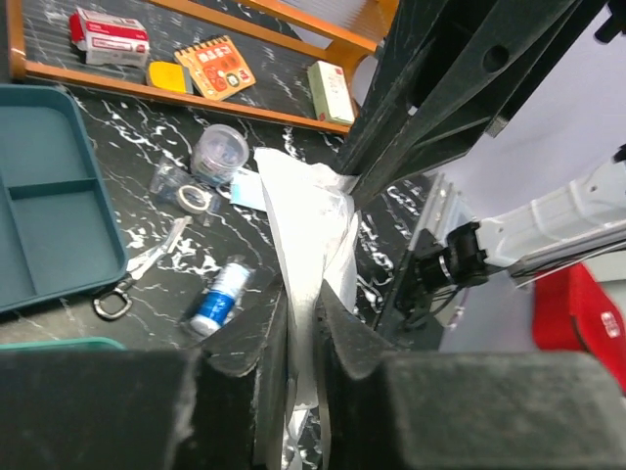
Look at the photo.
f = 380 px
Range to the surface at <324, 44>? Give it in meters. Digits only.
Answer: 0.710
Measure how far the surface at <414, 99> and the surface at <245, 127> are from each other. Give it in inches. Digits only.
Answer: 17.1
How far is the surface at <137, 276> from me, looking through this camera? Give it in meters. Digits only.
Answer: 0.393
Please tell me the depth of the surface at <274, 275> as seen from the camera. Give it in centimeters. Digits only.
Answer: 49.5
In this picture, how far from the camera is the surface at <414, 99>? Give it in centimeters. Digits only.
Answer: 16.1
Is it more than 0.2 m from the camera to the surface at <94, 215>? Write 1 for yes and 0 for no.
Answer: 1
